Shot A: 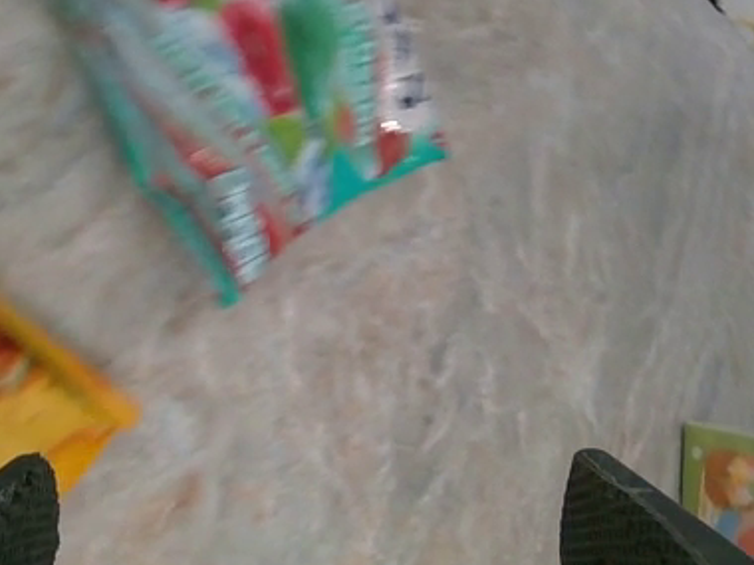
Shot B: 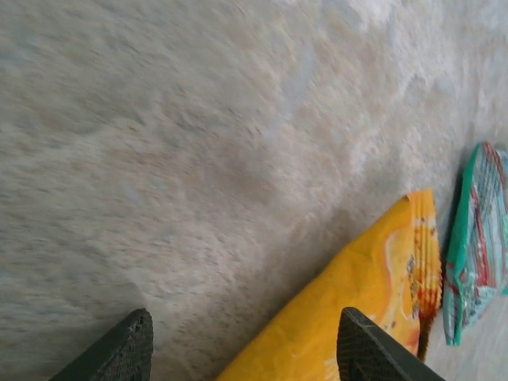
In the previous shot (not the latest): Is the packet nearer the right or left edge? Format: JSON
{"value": "left"}
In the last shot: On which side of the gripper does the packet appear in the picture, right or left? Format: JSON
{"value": "right"}
